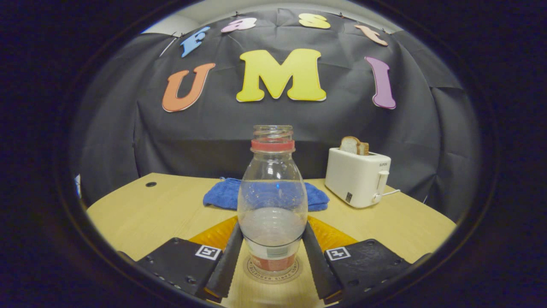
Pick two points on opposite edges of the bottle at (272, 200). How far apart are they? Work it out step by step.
Actual size ~ 5.6 cm
Edges: (237, 200), (307, 200)
Size in pixels = 307 - 237 = 70 px
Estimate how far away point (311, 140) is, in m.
0.499
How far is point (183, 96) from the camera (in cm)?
51.2
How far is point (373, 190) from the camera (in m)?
0.297
